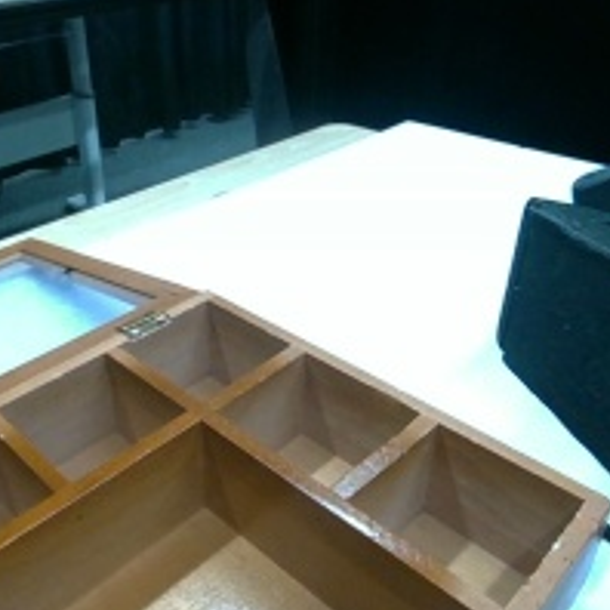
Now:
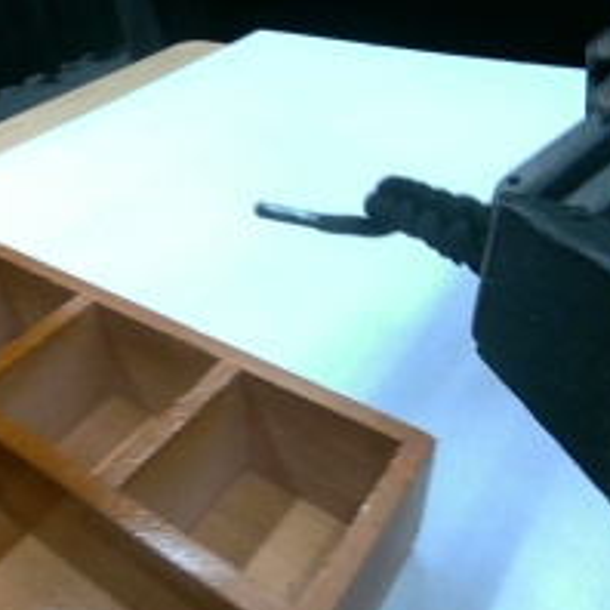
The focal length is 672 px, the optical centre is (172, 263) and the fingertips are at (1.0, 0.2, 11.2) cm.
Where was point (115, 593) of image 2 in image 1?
[317, 590]
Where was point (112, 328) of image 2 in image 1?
[317, 376]
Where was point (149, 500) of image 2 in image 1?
[368, 512]
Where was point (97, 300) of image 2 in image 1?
[307, 351]
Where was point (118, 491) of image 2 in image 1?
[346, 501]
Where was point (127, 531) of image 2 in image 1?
[356, 528]
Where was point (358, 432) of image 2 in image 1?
[542, 488]
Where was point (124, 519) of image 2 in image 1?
[353, 519]
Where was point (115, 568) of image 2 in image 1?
[326, 565]
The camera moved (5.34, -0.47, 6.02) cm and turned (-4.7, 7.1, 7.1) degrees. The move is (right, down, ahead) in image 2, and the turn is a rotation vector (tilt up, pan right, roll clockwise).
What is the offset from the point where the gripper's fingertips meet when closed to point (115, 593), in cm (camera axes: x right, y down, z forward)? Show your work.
Same point in image 1: (317, 590)
Lens distortion: small
With the camera's turn undone = (317, 590) rotated by (4.7, -7.1, -7.1) degrees = (262, 504)
Parallax in x = 262 - 115 = 147 px
Pixels from centre = 262 - 172 = 90 px
Depth = (focal length · move right - pixels from centre · move ahead) / parallax = (672 · 5.34 - 90 · 6.02) / 147 = (3588.48 - 541.8) / 147 = 3046.68 / 147 = 20.7 cm
Right of the camera = (x - centre x) · depth / focal length = (115 - 172) · 20.7 / 672 = -1.8 cm
Down from the camera = (y - centre y) · depth / focal length = (593 - 263) · 20.7 / 672 = 10.2 cm
Offset = (right, down, depth) - fingertips = (-1.8, 10.2, 20.7) - (1.0, 0.2, 11.2) = (-2.8, 10.0, 9.5) cm
Would the fingertips close on that exact spot? no
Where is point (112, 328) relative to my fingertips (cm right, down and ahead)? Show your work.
Same point in image 1: (317, 376)
Lens distortion: small
With the camera's turn undone = (317, 376) rotated by (4.7, -7.1, -7.1) degrees = (240, 305)
Parallax in x = 240 - 112 = 128 px
Pixels from centre = 240 - 172 = 68 px
Depth = (focal length · move right - pixels from centre · move ahead) / parallax = (672 · 5.34 - 68 · 6.02) / 128 = (3588.48 - 409.36) / 128 = 3179.12 / 128 = 24.8 cm
Right of the camera = (x - centre x) · depth / focal length = (112 - 172) · 24.8 / 672 = -2.2 cm
Down from the camera = (y - centre y) · depth / focal length = (328 - 263) · 24.8 / 672 = 2.4 cm
Offset = (right, down, depth) - fingertips = (-2.2, 2.4, 24.8) - (1.0, 0.2, 11.2) = (-3.2, 2.2, 13.6) cm
Would the fingertips close on that exact spot? no
